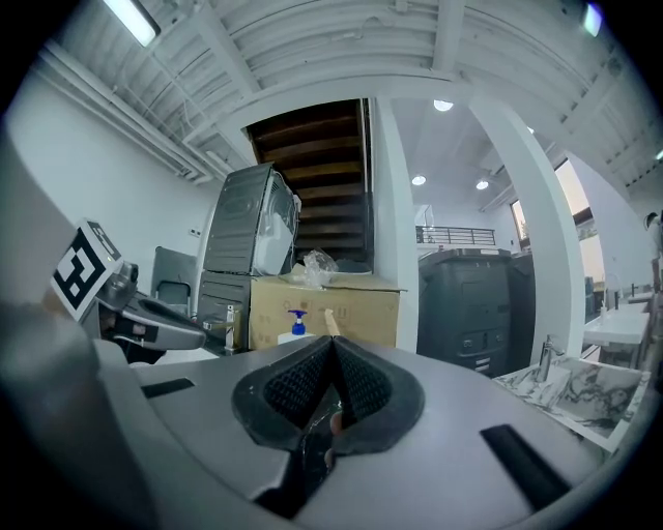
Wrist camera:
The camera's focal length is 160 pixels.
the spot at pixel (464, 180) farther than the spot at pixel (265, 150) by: 5.9 feet
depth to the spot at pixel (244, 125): 4.1 feet
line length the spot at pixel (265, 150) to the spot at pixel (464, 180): 16.6 feet
